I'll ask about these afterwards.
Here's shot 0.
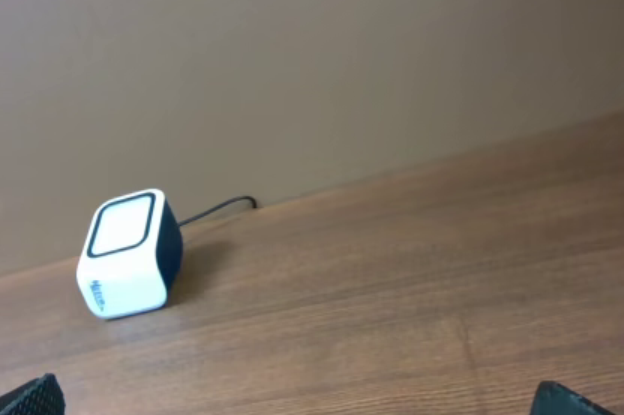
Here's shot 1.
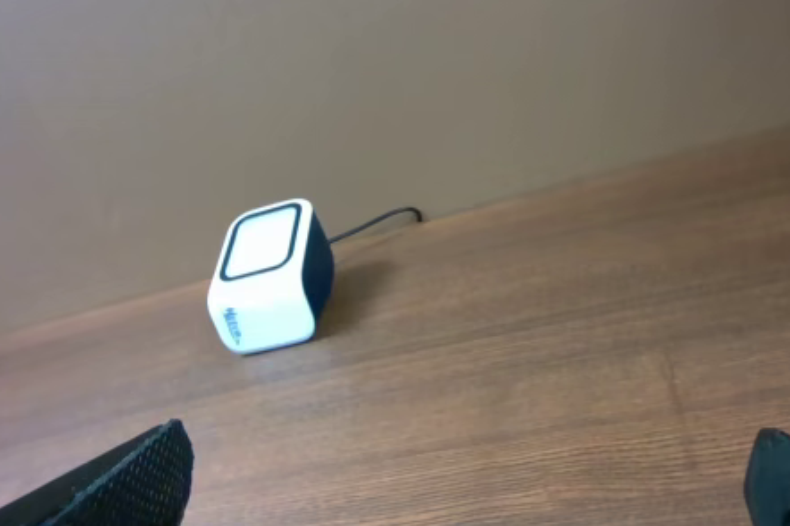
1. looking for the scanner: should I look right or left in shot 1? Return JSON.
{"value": "left"}
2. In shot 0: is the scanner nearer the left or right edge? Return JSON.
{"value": "left"}
